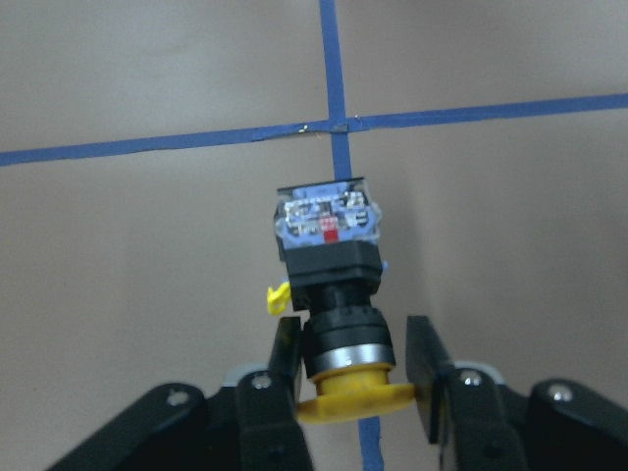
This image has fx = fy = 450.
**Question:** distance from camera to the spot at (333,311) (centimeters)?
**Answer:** It's about 14.0 cm away.

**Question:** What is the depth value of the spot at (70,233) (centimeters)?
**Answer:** 24.7 cm or so.

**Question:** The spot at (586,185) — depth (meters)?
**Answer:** Somewhere near 0.241 m.

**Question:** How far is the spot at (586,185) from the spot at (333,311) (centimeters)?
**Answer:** 17.8 cm or so.

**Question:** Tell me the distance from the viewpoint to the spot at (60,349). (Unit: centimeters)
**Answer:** Estimated at 22.4 cm.

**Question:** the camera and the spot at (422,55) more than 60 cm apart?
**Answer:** No.

